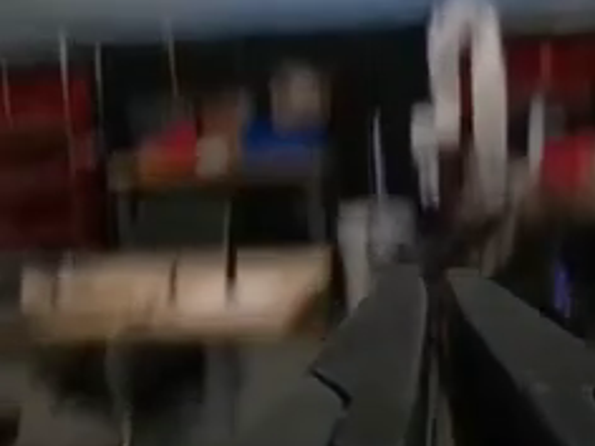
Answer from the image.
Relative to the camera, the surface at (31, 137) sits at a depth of 4.3 m.
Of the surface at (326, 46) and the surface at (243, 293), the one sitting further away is the surface at (326, 46).
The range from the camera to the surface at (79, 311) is 2.8 m.
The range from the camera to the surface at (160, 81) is 4.6 m.
